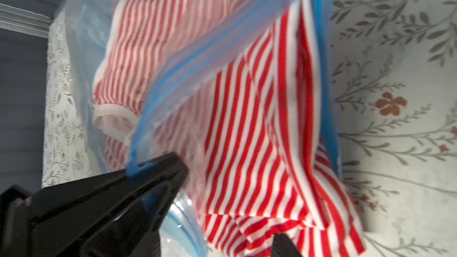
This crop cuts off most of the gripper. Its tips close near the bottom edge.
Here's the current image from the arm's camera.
the depth at the red-and-white striped garment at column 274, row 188?
[A] 15.9 cm
[B] 7.5 cm
=> [A]
Q: lateral offset of the red-and-white striped garment from the end effector's fingertips.
[A] right 3.4 cm
[B] left 3.4 cm
=> [A]
